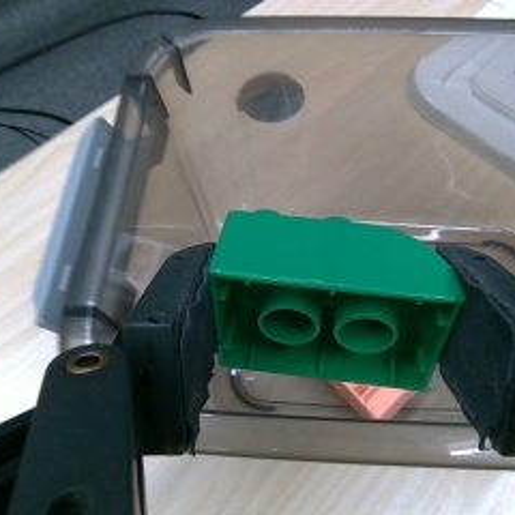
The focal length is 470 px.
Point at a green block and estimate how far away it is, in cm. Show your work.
Position in the image: (340, 297)
Opposite edges: (211, 284), (458, 313)
Size in pixels = √((458 − 211)² + (313 − 284)²) = 249 px
Physical size ≈ 4.8 cm
Depth = focal length × physical size / size in pixels = 470 × 4.8 / 249 = 9.1 cm
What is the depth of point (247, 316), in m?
0.10
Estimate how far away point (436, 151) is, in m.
0.26
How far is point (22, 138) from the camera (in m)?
1.16
